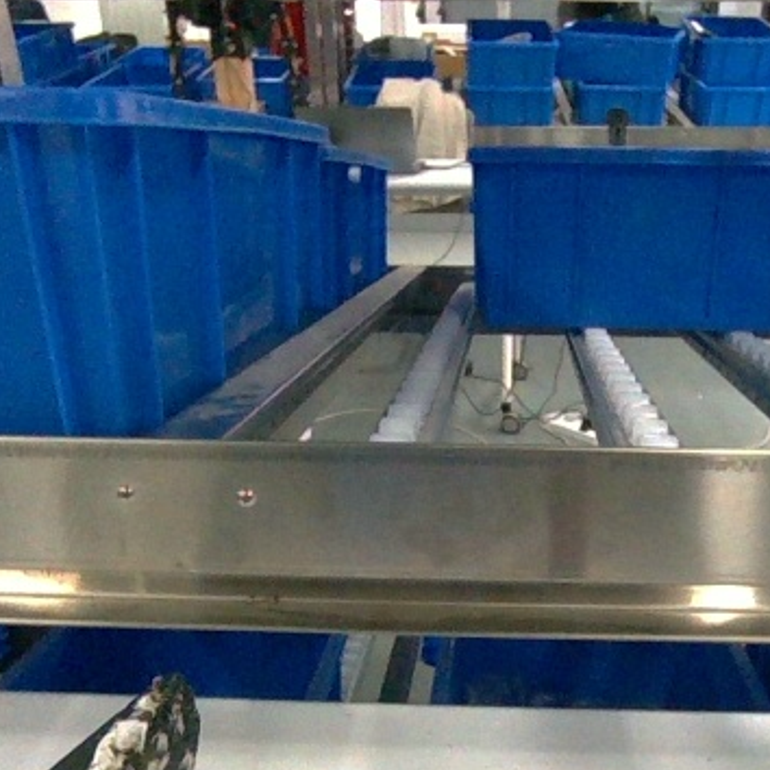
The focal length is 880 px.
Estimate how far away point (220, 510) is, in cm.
40.3
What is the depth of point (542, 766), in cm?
46.0
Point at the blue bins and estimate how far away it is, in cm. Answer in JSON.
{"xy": [33, 257], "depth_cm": 37.1}
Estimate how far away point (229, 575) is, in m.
0.416
